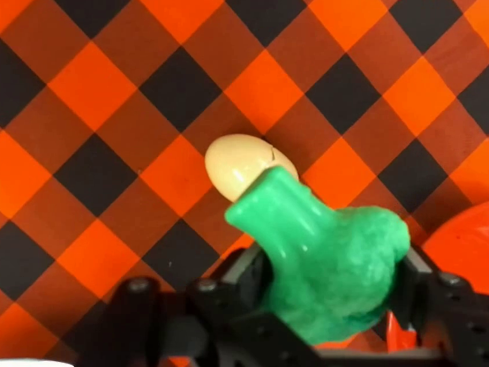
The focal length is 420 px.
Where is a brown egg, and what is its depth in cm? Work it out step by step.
Location: (239, 154)
Opposite edges: (209, 175), (278, 150)
Apparent size = sqrt((278 - 209)^2 + (175 - 150)^2) = 73 px
Actual size: about 4.7 cm
Distance = focal length * actual size / apparent size = 420 * 4.7 / 73 = 27.0 cm
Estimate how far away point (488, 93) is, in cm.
31.1
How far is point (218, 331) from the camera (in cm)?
10.1
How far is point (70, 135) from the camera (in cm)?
28.2
